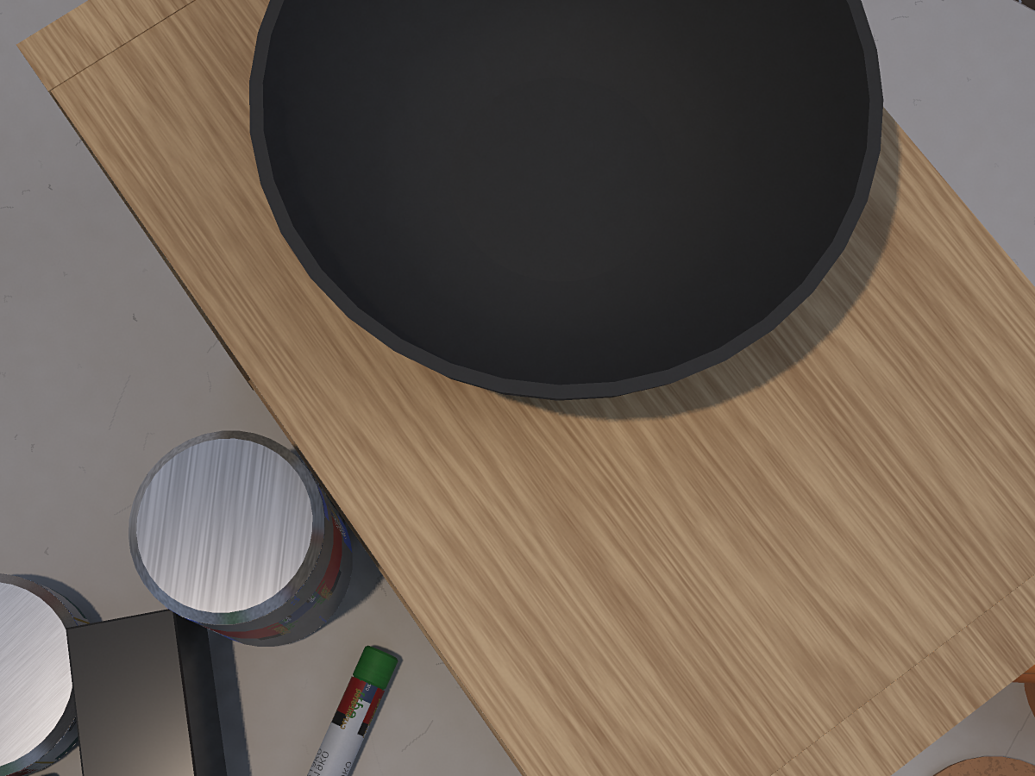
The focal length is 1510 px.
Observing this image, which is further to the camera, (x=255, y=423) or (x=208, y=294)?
(x=255, y=423)

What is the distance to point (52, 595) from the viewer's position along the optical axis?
2.091 feet

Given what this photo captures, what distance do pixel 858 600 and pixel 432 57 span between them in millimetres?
169

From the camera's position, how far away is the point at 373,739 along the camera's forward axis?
0.654m

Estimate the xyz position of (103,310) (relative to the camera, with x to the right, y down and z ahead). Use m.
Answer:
(-0.192, -0.036, 0.701)

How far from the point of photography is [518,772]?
65.0 centimetres

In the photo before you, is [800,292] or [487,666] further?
[487,666]

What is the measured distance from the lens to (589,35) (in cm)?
38.5

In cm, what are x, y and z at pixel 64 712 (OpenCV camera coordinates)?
(-18.7, 13.4, 62.2)

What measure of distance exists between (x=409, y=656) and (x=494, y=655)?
317 mm

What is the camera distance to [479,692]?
0.351 meters

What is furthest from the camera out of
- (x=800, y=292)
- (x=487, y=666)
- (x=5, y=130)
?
(x=5, y=130)

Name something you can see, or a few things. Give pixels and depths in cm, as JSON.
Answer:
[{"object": "bowl", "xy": [566, 175], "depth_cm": 37.8}]

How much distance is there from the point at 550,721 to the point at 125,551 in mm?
372

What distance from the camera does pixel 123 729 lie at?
59.0 cm

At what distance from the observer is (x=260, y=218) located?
1.246ft

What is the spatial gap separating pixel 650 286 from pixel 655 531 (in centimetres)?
6.0

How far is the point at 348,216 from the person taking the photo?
1.171 ft
